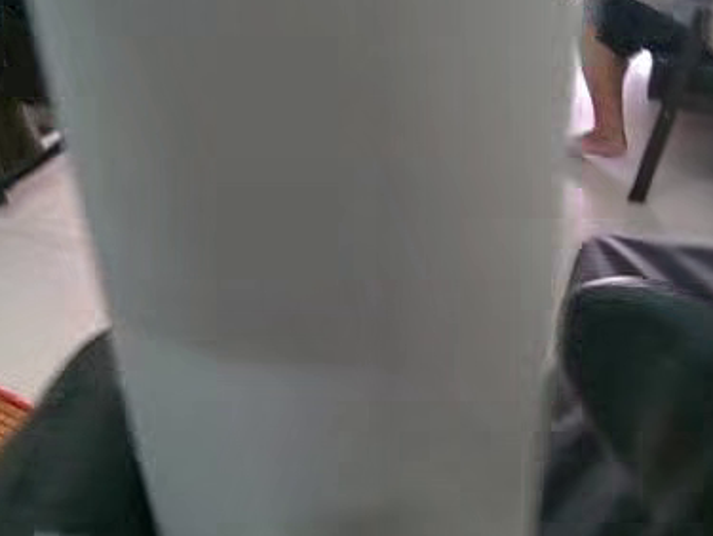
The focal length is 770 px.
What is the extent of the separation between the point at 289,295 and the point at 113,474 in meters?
0.02

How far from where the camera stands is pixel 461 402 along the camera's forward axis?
6.2cm

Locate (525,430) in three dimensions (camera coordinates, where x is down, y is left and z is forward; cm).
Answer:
(1.5, -1.5, 7.1)

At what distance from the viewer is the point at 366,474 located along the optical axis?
62 millimetres

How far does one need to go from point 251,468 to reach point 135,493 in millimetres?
10

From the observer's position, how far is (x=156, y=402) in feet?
0.20

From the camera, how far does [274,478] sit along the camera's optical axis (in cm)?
6.2

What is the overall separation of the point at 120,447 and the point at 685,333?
0.181ft

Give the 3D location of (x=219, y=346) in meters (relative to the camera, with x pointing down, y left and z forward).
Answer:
(0.006, 0.010, 0.057)

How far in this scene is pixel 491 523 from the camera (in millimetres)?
72

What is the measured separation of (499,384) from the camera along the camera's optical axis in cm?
6.4

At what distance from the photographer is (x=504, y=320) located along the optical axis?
0.203ft

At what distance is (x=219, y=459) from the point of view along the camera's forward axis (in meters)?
0.06

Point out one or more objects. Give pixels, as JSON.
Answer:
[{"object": "leg", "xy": [299, 175]}]

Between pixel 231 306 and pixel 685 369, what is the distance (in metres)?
0.04
